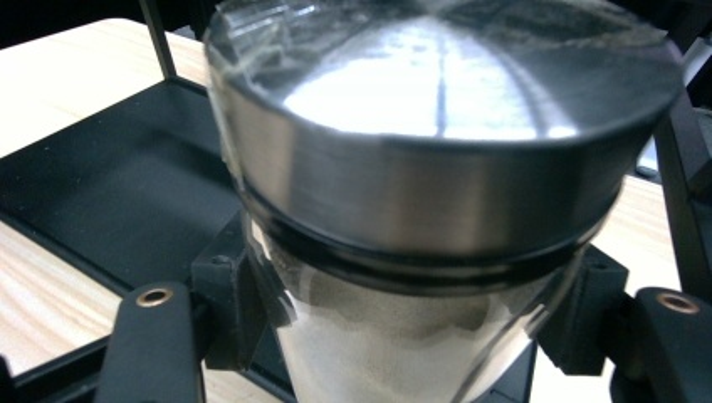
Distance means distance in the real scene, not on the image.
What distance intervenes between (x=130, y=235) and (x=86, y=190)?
5.8 cm

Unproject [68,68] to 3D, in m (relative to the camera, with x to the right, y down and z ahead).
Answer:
(-0.304, -0.141, 0.384)

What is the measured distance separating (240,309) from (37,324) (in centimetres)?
20.1

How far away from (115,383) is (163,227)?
20.5cm

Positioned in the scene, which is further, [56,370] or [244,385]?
[244,385]

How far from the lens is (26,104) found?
1.094ft

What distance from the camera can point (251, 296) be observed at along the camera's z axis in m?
0.079

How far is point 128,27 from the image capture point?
1.522ft

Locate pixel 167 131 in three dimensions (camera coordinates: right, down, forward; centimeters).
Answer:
(-15.5, -5.7, 29.9)

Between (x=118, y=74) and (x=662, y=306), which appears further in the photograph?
(x=118, y=74)

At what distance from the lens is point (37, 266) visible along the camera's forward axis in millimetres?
223

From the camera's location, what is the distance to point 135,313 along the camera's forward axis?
0.061 m

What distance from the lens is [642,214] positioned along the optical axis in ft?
0.943

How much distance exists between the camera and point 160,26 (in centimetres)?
31.7

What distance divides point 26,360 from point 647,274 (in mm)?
375

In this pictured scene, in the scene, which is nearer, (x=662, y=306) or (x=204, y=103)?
(x=662, y=306)

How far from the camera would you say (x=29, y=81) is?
0.361 metres
